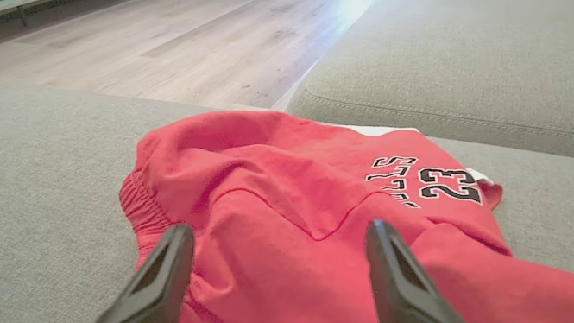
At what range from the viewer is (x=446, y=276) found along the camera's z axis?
5.76 inches

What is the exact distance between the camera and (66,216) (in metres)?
0.27

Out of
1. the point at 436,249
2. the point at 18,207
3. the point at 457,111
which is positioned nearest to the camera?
the point at 436,249

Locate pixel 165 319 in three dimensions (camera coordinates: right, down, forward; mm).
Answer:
(-24, 31, 81)

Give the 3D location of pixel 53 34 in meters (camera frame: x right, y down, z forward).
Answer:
(-1.154, -0.627, 2.111)

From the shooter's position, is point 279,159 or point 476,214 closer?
point 476,214

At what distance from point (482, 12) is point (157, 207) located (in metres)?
0.77

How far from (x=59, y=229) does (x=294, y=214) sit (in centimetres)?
15.5

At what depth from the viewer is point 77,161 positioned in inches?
12.94

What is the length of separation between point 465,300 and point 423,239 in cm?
2.7

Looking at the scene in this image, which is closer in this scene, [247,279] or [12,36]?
[247,279]

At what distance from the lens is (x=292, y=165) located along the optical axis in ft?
0.76

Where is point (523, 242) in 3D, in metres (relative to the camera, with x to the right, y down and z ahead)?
(0.137, 0.047, 0.246)

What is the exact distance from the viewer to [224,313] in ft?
0.53

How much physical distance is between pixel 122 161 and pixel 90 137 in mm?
63

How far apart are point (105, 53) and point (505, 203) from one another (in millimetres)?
1847

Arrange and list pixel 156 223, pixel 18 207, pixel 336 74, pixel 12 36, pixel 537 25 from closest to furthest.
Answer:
pixel 156 223
pixel 18 207
pixel 336 74
pixel 537 25
pixel 12 36

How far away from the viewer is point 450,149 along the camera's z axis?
368 millimetres

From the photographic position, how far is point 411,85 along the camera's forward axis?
553 millimetres

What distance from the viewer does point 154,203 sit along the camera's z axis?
20.3 cm

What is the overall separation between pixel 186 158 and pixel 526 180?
246mm

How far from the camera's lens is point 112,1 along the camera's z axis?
8.967 feet

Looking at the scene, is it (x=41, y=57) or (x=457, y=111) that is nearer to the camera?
(x=457, y=111)
